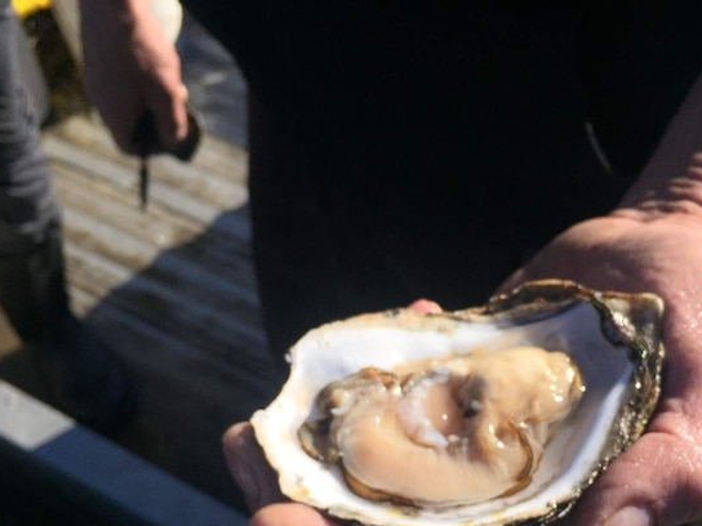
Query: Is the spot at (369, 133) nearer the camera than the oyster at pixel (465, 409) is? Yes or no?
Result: No
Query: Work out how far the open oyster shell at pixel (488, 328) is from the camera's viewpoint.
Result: 45.6 cm
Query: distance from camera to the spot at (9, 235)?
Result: 65.6 cm
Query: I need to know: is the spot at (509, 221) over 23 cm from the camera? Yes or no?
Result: Yes
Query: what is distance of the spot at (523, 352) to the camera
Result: 44.5 cm
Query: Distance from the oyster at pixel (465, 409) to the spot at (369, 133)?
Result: 13.1 cm
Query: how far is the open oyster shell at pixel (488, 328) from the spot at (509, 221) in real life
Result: 8.8 cm
